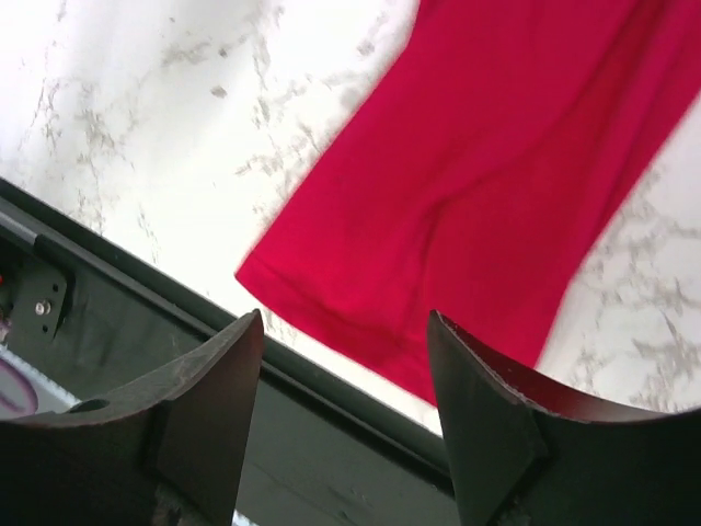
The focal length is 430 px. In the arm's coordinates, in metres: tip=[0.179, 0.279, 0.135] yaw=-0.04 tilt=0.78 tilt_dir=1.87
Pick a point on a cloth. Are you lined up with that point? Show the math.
Cloth: pixel (461, 199)
Where the gripper would land if it went straight down: (404, 270)
Offset right in the picture ≈ 0.032 m
Offset up in the picture ≈ 0.043 m
Picture right, in the arm's axes = (cos(yaw), sin(yaw)) = (cos(-0.04), sin(-0.04)) = (0.999, -0.040)
Picture up, in the arm's axes = (-sin(yaw), cos(yaw)) = (0.040, 0.999)
Move = offset right · picture right + offset up · picture up = 0.032 · (0.999, -0.040) + 0.043 · (0.040, 0.999) = (0.034, 0.042) m
Goal = tip + move = (0.179, 0.279) + (0.034, 0.042) = (0.213, 0.321) m
Length of the move = √(0.034² + 0.042²) = 0.054 m
Lined up (within 0.02 m)? 0.054 ≥ 0.02, so no
